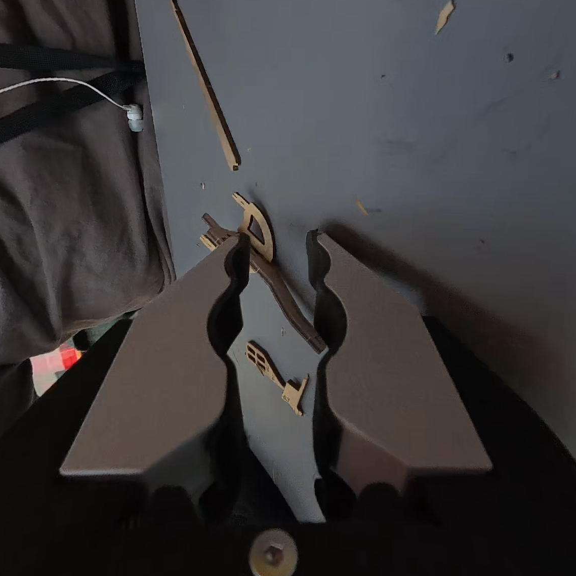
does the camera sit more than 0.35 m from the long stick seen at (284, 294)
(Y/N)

N

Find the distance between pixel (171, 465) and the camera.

About 6.6 cm.

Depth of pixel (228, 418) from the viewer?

Pixel (228, 418) sits about 7.5 cm away.

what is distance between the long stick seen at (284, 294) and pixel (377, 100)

Approximately 8.7 cm.

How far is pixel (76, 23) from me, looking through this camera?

Maybe 28.3 cm.

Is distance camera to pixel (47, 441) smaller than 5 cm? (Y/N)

N

